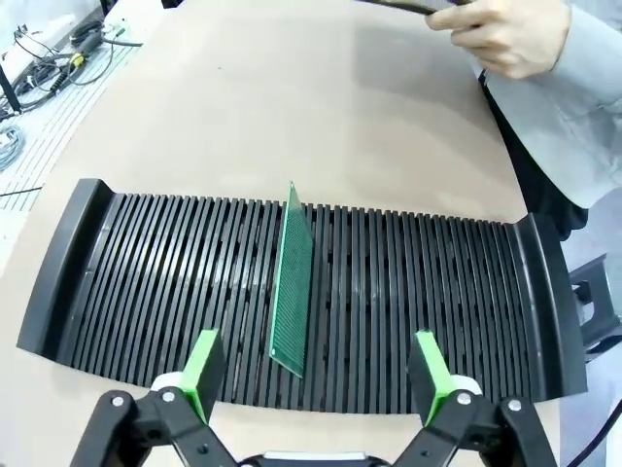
[request] Estimate how far from the lens the rack seen at (145, 281) is. Answer in centimetres. Tell me briefly.
[reply] About 27.5 cm from the camera.
[request] Looking at this photo, is the spot at pixel (117, 280) or the spot at pixel (268, 159) farther from where the picture was taken? Tell me briefly.
[reply] The spot at pixel (268, 159) sits farther back.
[request] how far between the spot at pixel (213, 90) and the rack seen at (145, 281)
Answer in centimetres. Tell me briefly.
[reply] About 29.6 cm.
[request] what depth is the spot at pixel (130, 262) at
Answer in centimetres. Tell me briefly.
[reply] The depth is 28.6 cm.
[request] distance from camera to the spot at pixel (604, 326)? Answer in centimetres. Tell me briefly.
[reply] Its depth is about 79.7 cm.
[request] Work out how far the spot at pixel (117, 280) is from the spot at pixel (130, 262). Answer in centimetres. Tell me briefly.
[reply] Best guess: 2.1 cm.
[request] The spot at pixel (213, 90) vs the spot at pixel (528, 351): is the first one farther from the camera?
[reply] yes
[request] Need depth of the spot at pixel (67, 302) from the camera. Answer in centimetres. Tell me briefly.
[reply] I'd estimate 25.1 cm.
